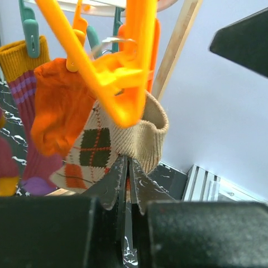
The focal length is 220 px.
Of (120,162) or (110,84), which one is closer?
(110,84)

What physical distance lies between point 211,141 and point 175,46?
32.9 centimetres

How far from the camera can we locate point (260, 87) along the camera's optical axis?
48.9 centimetres

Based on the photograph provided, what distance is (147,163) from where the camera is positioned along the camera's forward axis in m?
0.155

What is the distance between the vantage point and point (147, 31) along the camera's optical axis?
0.093 m

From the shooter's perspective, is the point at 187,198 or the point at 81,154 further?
the point at 187,198

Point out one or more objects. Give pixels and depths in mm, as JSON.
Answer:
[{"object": "brown-and-tan argyle sock", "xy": [98, 148], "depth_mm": 158}]

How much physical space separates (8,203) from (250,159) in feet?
2.171

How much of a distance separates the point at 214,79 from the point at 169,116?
0.513 feet

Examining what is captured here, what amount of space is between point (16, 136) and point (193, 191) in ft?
1.659

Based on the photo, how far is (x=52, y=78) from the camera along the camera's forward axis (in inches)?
10.62

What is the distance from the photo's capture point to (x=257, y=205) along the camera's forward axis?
3.6 centimetres

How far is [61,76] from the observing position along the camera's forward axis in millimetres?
267

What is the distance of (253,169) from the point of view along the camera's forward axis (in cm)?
61.2

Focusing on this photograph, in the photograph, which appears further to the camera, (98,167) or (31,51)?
(31,51)

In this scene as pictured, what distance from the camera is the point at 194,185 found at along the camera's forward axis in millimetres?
616

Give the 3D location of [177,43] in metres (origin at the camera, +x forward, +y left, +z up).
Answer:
(0.365, -0.073, 0.152)

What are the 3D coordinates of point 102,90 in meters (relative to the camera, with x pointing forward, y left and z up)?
(0.094, 0.014, 0.019)
